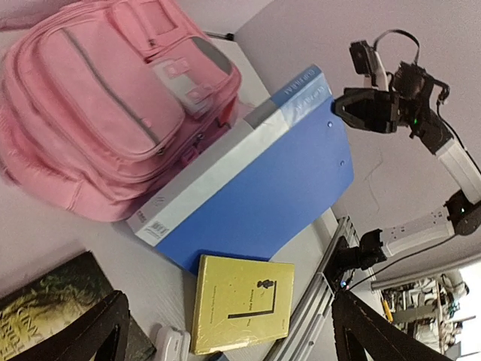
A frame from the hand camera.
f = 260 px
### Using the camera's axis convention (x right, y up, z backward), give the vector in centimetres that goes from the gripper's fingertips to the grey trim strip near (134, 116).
[-12.5, 12.5, -20.5]

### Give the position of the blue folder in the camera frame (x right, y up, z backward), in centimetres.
[9.7, -0.2, -37.1]

